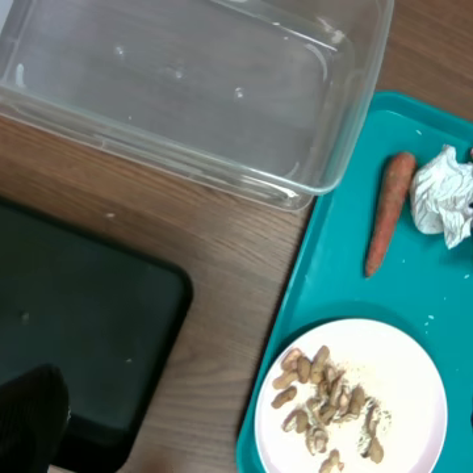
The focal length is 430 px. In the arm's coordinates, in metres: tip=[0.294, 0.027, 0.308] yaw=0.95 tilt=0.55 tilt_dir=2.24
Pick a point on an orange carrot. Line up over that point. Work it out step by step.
Orange carrot: at (400, 168)
Spot straight below the gripper: (213, 294)
Offset right in the image: about 0.174 m
Offset up in the image: about 0.123 m
Image right, in the arm's axes = (cos(yaw), sin(yaw)) = (cos(0.95), sin(0.95)) = (0.582, 0.813)
Image up, in the arm's axes = (-sin(yaw), cos(yaw)) = (-0.813, 0.582)
Move = offset right * image right + offset up * image up = 0.174 * (0.582, 0.813) + 0.123 * (-0.813, 0.582) = (0.001, 0.213) m
Target = tip + move = (0.294, 0.027) + (0.001, 0.213) = (0.295, 0.240) m
Distance to move = sqrt(0.001^2 + 0.213^2) = 0.213 m
Already lined up (within 0.02 m)? 0.213 >= 0.02, so no
